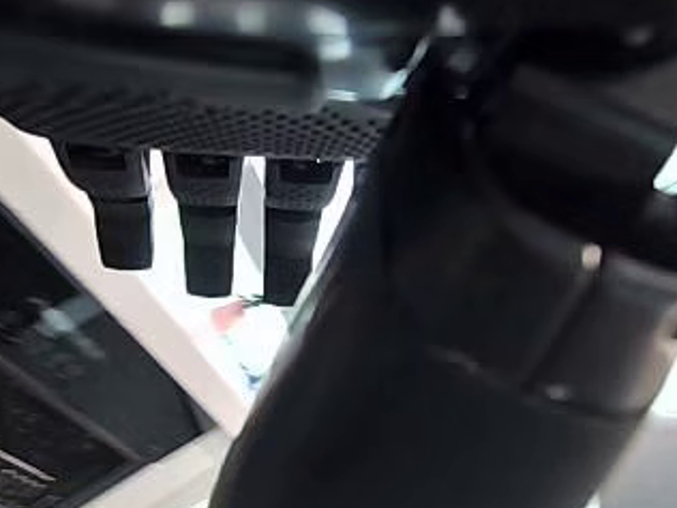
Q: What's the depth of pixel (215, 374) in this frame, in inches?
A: 26.2
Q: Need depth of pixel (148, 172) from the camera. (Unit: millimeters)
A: 131
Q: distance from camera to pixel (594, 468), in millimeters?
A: 61
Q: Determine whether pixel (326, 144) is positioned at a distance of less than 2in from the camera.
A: nope
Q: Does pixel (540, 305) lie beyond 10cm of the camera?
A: nope
